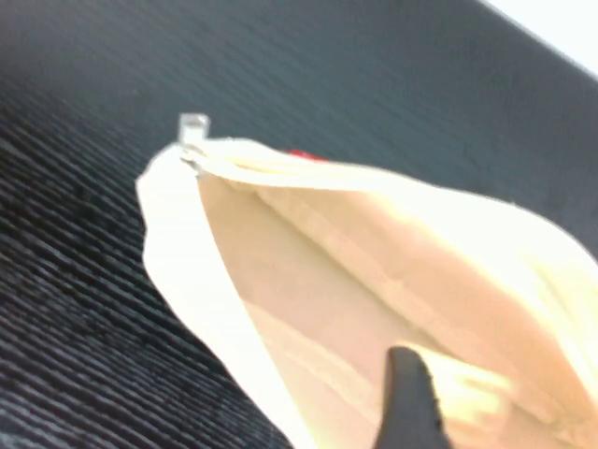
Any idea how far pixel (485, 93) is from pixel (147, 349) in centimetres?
20.8

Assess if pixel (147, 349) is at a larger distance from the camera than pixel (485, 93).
nope

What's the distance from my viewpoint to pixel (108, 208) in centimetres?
25.8

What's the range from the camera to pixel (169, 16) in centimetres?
27.5

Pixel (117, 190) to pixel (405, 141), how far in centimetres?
14.1

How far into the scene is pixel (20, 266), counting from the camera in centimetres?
24.9

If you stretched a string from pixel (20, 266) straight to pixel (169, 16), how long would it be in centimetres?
13.5

